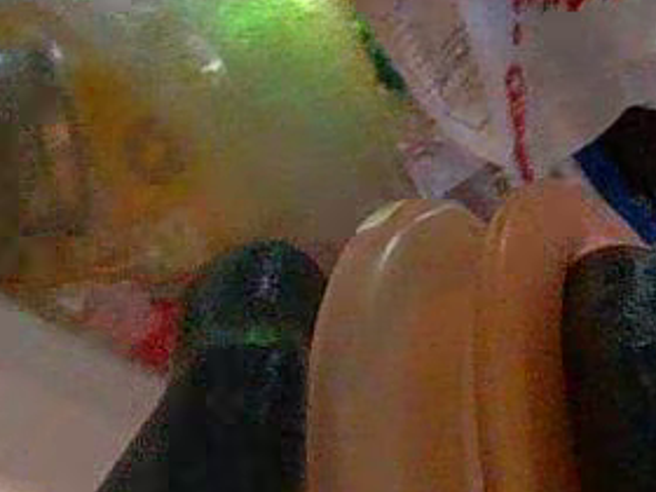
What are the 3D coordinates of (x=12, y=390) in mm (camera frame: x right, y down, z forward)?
(-47, 22, 146)

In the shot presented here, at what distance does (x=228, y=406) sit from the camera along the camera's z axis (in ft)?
0.239

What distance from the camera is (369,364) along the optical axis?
0.281ft

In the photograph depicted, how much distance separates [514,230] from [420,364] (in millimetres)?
18

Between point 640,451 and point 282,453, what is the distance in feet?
0.084

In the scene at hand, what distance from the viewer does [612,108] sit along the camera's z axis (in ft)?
1.153

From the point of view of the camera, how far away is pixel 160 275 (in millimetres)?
292

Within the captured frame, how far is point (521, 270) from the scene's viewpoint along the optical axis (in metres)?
0.091

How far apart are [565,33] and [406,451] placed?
27.6 cm

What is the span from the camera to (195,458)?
6.8 cm

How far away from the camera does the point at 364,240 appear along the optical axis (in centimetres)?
10.0

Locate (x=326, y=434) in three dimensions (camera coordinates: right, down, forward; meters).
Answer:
(0.000, 0.016, 0.082)

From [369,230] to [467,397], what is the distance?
0.087 ft

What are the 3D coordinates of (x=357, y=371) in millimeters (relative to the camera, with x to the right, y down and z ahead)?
(3, 11, 85)

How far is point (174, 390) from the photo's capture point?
78 millimetres

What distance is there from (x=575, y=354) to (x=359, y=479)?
0.070 ft

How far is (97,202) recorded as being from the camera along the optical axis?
11.11 inches
